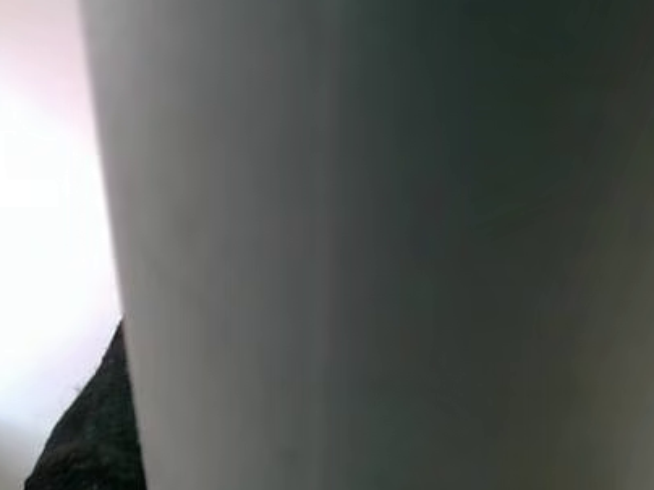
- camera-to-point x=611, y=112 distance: 0.045m
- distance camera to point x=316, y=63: 0.044m
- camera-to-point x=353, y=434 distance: 0.056m
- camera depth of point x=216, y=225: 0.051m
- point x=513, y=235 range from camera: 0.049m
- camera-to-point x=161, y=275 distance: 0.055m
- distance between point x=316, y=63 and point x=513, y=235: 0.019m
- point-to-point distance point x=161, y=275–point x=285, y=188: 0.015m
